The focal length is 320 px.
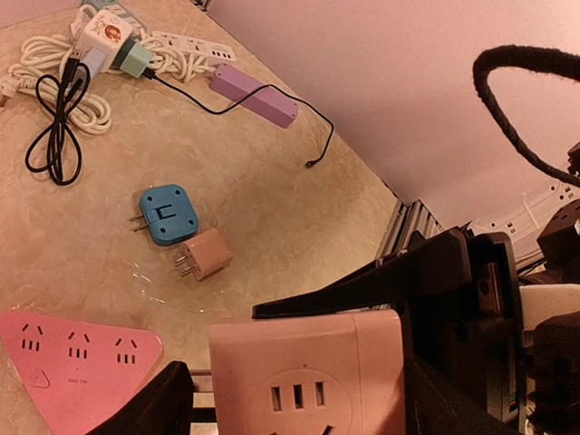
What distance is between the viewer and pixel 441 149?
61.8 centimetres

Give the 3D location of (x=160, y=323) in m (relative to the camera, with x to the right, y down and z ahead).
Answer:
(-0.128, 0.104, 0.287)

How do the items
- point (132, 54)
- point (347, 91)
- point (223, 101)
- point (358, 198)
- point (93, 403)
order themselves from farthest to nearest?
1. point (347, 91)
2. point (358, 198)
3. point (223, 101)
4. point (132, 54)
5. point (93, 403)

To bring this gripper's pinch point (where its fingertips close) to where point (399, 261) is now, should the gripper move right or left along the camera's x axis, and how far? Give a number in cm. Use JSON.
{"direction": "right", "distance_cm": 4.1}

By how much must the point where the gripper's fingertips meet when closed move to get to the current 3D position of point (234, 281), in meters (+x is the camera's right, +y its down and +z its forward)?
(-0.066, 0.021, 0.263)

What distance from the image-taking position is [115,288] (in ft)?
0.906

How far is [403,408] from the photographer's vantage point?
0.083 metres

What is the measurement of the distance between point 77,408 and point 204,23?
0.700 metres

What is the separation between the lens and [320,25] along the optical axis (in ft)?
1.957

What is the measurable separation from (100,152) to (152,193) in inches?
3.52

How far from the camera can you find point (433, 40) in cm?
50.4

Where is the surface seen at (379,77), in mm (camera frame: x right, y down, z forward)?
(181, -288, 598)

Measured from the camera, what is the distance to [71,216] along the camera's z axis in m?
0.278

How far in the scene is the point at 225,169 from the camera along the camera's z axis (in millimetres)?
428

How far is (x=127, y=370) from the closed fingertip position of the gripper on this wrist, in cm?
19.7

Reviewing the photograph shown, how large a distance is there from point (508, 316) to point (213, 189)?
36.2 cm

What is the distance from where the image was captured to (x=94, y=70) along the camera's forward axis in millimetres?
308

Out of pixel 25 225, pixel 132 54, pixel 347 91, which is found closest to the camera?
pixel 25 225

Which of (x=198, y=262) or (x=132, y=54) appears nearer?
(x=198, y=262)

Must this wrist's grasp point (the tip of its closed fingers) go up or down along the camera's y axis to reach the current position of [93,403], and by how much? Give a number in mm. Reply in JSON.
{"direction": "down", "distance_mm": 92}

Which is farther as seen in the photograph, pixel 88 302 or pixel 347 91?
pixel 347 91

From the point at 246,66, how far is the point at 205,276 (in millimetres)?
440

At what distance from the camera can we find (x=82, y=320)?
0.243 meters

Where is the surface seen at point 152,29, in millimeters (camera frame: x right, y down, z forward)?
(-256, -350, 485)

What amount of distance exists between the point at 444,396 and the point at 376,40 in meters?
0.648

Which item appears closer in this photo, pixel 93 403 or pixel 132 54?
pixel 93 403

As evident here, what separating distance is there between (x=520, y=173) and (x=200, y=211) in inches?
24.64
